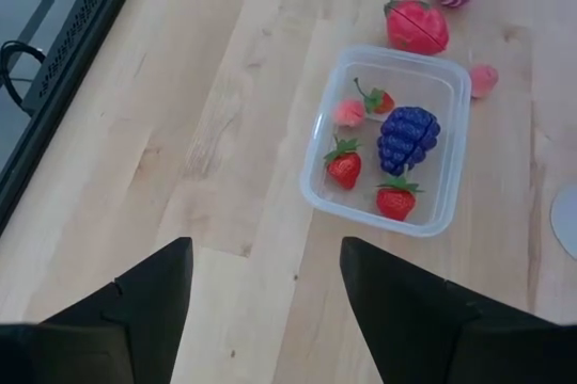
Only counting the approach direction, the strawberry at x=395, y=201 is forward of the fingertip plane by 18.2 centimetres.
The along-axis distance from the fingertips to the small pink fruit at x=483, y=74 works out to 26.6 centimetres.
The range from the camera to the red strawberry-like fruit at x=343, y=159 is 31.8 centimetres.
Lining the jaws up with the small pink fruit at x=483, y=74 requires a translation of 23.4 centimetres to the right and 5.3 centimetres up.
The left-right offset of the red strawberry-like fruit at x=343, y=159 with respect to the end effector is 8.6 centimetres to the right.
